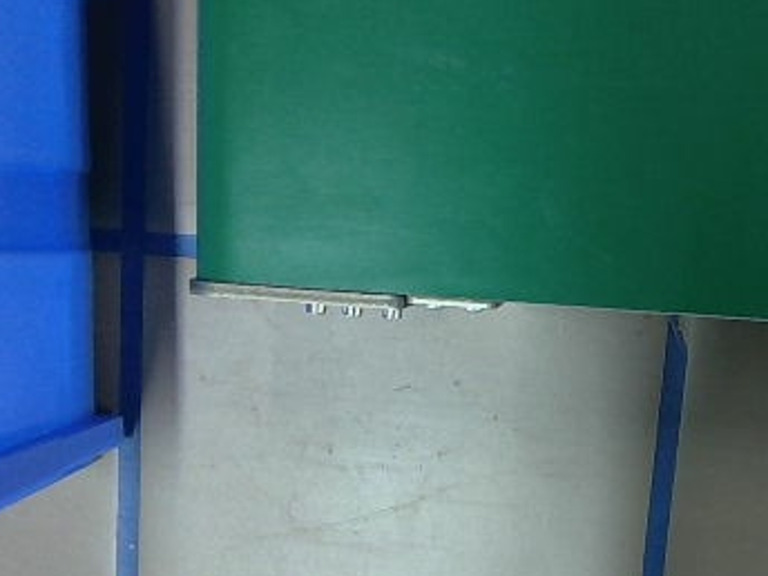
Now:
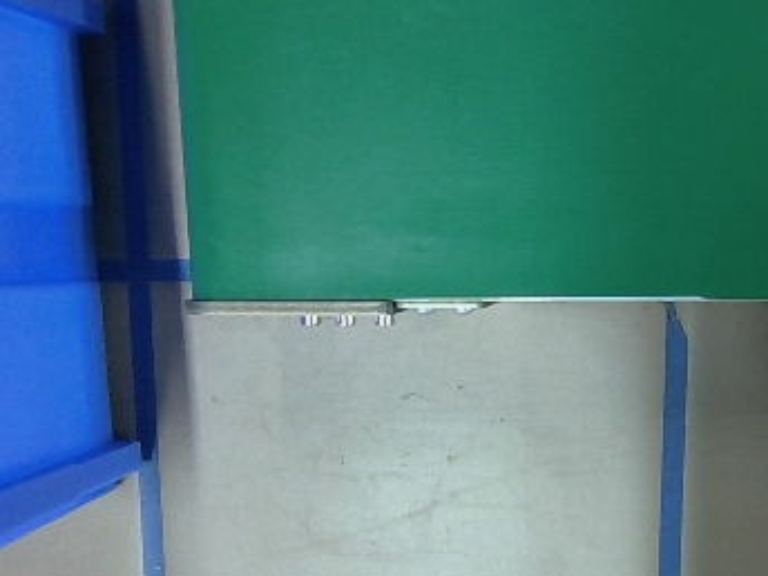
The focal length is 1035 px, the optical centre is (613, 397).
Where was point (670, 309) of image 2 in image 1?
[672, 320]
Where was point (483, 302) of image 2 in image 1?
[491, 303]
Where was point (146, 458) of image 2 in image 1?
[127, 434]
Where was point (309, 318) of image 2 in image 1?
[315, 306]
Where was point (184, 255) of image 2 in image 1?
[186, 232]
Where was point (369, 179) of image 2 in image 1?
[388, 171]
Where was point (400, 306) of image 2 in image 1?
[410, 302]
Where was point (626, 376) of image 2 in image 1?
[623, 383]
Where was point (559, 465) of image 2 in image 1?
[549, 467]
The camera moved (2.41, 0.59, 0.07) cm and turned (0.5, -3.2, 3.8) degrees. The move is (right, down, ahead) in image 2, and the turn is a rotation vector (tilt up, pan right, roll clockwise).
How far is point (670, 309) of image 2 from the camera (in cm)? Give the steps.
In image 1: (672, 320)
Lens distortion: small
Without the rotation = (672, 320) rotated by (-0.5, 3.2, -3.8) degrees = (725, 323)
Parallax in x = 725 - 670 = 55 px
Pixels from centre = 725 - 613 = 112 px
Depth = (focal length * move right - pixels from centre * move ahead) / parallax = (1035 * 2.41 - 112 * 0.07) / 55 = (2494.35 - 7.84) / 55 = 2486.51 / 55 = 45.2 cm
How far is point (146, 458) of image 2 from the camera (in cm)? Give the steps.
In image 1: (127, 434)
Lens distortion: small
Without the rotation = (127, 434) rotated by (-0.5, 3.2, -3.8) degrees = (199, 472)
Parallax in x = 199 - 146 = 53 px
Pixels from centre = 199 - 613 = -414 px
Depth = (focal length * move right - pixels from centre * move ahead) / parallax = (1035 * 2.41 - (-414) * 0.07) / 53 = (2494.35 - (-28.98)) / 53 = 2523.33 / 53 = 47.6 cm
